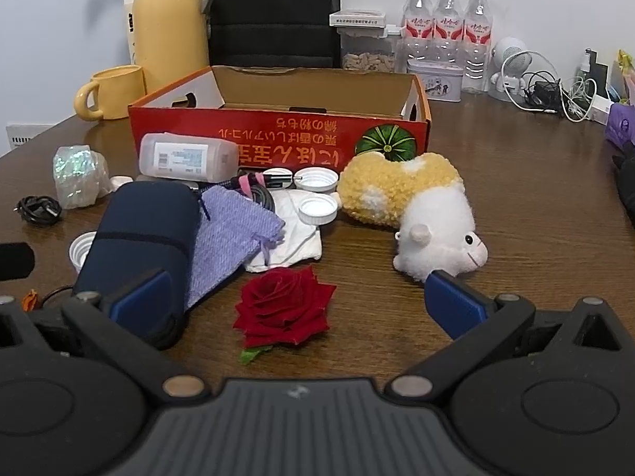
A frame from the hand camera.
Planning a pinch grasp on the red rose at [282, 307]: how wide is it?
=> 0.051 meters.
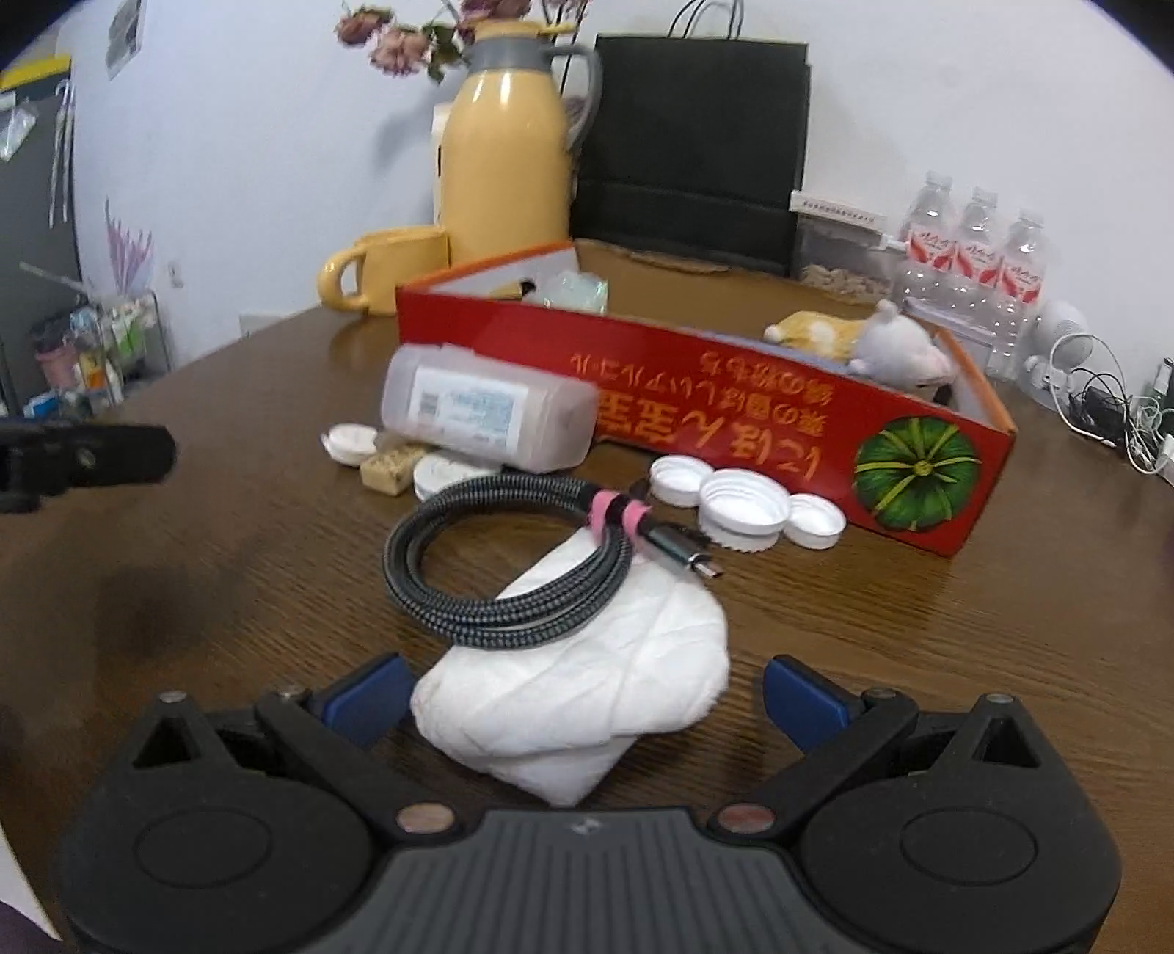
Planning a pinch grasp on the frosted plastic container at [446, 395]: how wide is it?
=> 0.042 meters.
